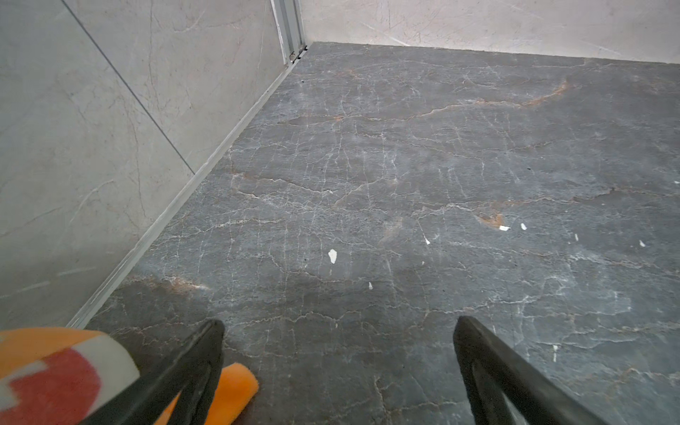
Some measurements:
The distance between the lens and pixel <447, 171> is 21cm.
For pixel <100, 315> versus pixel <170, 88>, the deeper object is pixel <170, 88>.
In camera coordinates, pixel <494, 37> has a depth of 34cm.
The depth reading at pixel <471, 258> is 17cm.
